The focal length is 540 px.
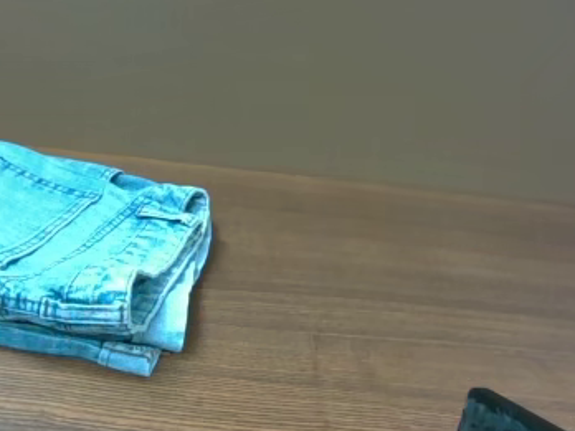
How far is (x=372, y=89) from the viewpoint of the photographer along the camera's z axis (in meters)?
0.598

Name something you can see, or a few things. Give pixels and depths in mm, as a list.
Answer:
- plain beige wall [336,43]: 571 mm

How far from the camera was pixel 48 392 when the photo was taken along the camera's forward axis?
29.5cm

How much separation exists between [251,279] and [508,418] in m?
0.354

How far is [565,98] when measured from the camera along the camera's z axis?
0.623 meters

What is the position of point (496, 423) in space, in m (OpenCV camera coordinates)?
(0.033, 0.033, 0.090)

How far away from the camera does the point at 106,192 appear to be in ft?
1.439

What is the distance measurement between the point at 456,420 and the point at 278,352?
116 millimetres

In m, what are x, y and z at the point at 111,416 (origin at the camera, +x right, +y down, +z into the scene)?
(-0.100, 0.114, 0.290)

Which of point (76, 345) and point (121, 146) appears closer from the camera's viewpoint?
point (76, 345)

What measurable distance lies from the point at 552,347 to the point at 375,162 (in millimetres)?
279

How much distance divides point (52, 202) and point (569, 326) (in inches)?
16.87

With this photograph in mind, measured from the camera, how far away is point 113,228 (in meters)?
0.400

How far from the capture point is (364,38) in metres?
0.571

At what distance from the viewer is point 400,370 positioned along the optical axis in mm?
374

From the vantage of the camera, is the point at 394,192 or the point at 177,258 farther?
the point at 394,192

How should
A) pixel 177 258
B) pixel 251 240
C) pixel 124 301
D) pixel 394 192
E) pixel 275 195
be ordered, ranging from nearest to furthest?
pixel 124 301
pixel 177 258
pixel 251 240
pixel 275 195
pixel 394 192

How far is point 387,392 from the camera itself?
0.354 m
